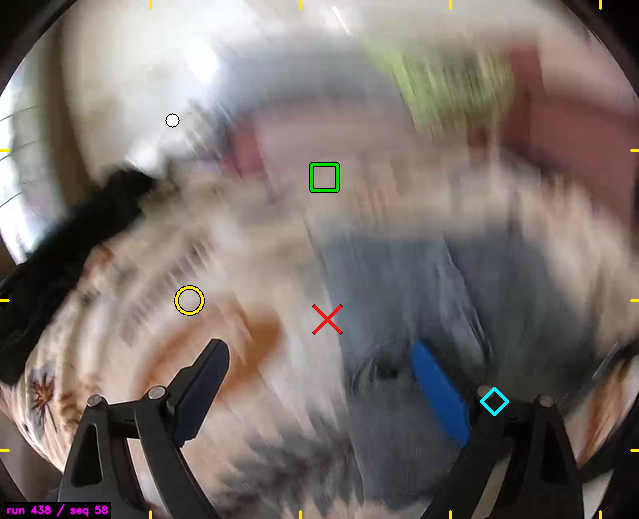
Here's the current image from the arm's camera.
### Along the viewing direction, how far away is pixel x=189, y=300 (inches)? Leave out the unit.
9.9

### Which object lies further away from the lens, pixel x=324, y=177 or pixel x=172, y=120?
pixel x=172, y=120

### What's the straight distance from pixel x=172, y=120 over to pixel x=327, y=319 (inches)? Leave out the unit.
42.1

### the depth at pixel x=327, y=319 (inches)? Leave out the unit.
8.3

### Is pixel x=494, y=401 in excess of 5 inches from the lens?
no

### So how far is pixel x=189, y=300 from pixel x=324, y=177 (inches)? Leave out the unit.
17.5

